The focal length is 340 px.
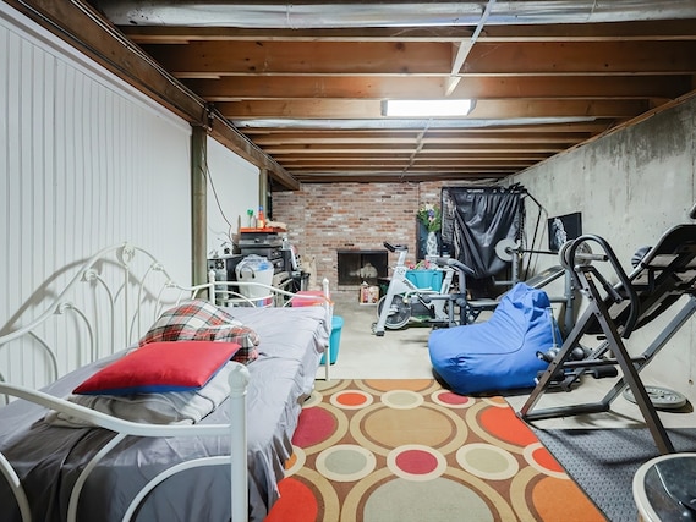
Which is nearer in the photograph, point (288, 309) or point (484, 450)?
point (484, 450)

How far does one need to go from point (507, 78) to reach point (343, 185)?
13.9ft

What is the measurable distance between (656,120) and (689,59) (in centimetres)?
69

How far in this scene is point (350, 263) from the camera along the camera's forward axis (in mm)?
6776

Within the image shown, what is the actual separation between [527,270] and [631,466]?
3.71 meters

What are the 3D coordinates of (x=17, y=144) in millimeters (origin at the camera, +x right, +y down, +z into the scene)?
(-1317, -464, 1407)

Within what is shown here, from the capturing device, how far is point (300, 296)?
9.52ft

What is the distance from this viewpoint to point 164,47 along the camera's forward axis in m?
2.18

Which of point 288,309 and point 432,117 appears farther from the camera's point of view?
point 432,117

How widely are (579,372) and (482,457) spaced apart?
953mm

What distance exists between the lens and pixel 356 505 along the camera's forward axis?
4.71 ft

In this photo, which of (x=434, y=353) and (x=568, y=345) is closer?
(x=568, y=345)

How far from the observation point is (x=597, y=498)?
4.67 feet

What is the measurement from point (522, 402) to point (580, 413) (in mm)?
334

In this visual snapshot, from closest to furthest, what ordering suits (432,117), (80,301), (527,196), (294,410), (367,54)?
(294,410), (80,301), (367,54), (432,117), (527,196)

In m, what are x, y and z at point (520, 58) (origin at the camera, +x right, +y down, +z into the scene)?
(1.10, -1.29, 2.11)

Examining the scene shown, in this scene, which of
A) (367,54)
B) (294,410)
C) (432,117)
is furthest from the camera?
(432,117)

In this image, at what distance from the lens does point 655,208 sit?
259 cm

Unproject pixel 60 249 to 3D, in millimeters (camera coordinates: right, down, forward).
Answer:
(-1330, -51, 1625)

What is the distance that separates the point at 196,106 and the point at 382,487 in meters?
2.80

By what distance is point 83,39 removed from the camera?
1601 mm

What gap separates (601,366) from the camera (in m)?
1.98

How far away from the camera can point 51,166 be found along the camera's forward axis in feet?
5.15
